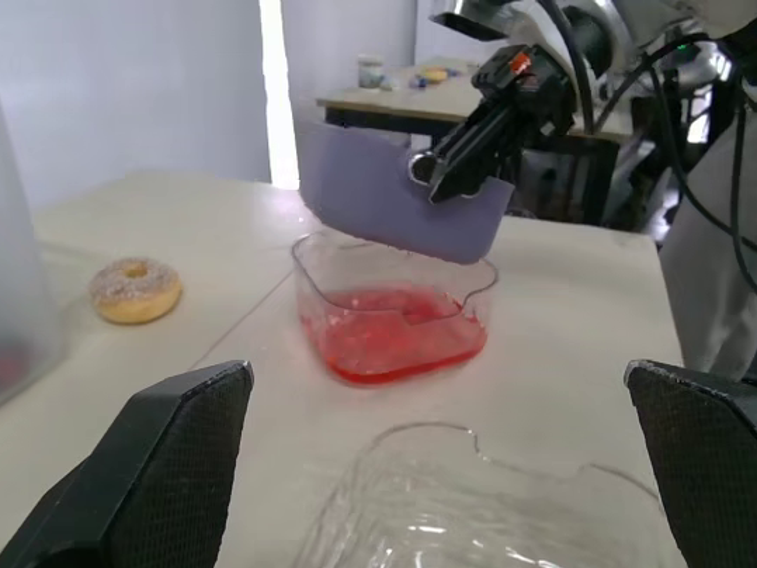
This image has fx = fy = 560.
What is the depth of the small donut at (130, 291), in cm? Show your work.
True size ≈ 7.9 cm
Edge pixels: (89, 291), (181, 291)
Size in pixels = 181 - 89 = 92 px
Depth = focal length · true size / size in pixels = 560 · 7.9 / 92 = 48.1 cm
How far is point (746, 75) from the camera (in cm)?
33.7
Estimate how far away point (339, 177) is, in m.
0.351
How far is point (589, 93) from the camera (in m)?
0.346
